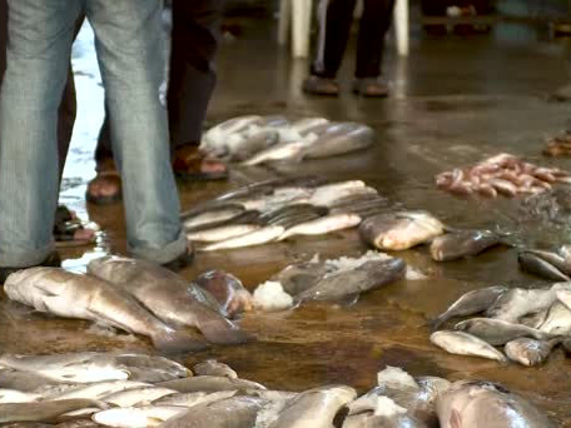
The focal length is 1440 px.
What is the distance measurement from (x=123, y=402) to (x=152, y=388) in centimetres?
9

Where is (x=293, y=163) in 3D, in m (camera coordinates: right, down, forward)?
(0.04, -0.25, 7.20)

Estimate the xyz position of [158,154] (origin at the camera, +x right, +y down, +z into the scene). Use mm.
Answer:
(-440, -206, 4971)

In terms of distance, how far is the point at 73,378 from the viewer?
3.93 meters

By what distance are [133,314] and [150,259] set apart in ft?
2.33

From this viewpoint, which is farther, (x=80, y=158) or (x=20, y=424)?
(x=80, y=158)

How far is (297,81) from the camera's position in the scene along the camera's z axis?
32.7 feet

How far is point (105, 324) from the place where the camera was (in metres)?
4.52

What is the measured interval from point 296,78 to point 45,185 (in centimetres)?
536

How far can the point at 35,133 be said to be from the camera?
191 inches

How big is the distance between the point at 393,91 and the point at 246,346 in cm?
530

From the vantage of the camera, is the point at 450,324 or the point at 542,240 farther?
the point at 542,240

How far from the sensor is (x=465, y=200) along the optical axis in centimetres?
631

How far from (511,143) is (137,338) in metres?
3.68

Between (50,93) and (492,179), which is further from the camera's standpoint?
(492,179)

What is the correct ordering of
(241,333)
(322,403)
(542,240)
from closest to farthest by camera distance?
(322,403) < (241,333) < (542,240)

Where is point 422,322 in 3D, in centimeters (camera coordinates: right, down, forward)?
(44, 35, 462)

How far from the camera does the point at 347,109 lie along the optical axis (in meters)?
8.77

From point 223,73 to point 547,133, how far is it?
307 centimetres

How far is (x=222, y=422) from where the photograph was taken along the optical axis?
350 centimetres

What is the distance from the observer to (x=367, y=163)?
23.3 feet

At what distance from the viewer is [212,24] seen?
659 cm

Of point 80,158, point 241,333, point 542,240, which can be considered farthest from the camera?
point 80,158
